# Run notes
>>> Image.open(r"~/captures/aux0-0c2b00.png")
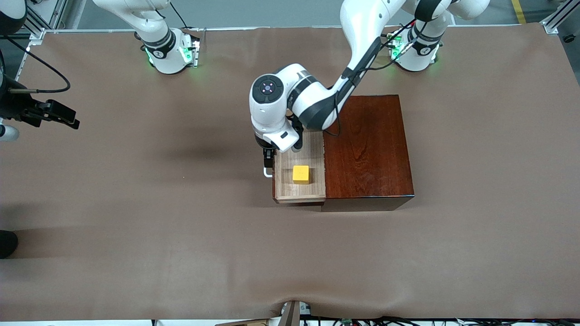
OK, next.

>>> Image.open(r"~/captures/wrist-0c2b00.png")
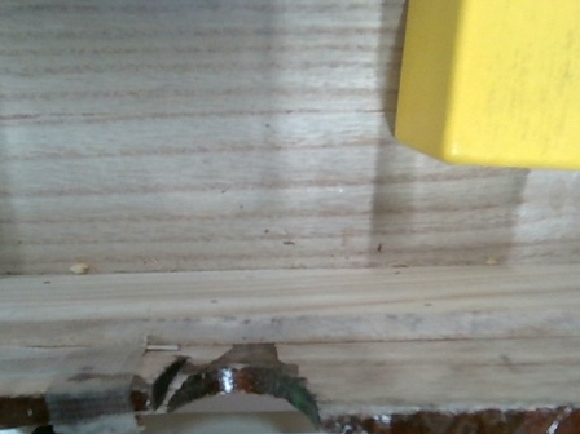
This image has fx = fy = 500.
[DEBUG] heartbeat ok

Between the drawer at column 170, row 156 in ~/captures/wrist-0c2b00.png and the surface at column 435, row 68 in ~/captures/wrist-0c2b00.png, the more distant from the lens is the drawer at column 170, row 156 in ~/captures/wrist-0c2b00.png.
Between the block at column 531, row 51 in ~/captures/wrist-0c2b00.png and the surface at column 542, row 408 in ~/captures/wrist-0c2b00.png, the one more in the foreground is the surface at column 542, row 408 in ~/captures/wrist-0c2b00.png.
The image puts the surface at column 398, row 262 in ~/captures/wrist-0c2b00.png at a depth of eight inches.
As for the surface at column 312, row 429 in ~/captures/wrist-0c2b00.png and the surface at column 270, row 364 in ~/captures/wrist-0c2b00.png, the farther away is the surface at column 312, row 429 in ~/captures/wrist-0c2b00.png.
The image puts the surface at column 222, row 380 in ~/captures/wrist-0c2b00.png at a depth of four inches.
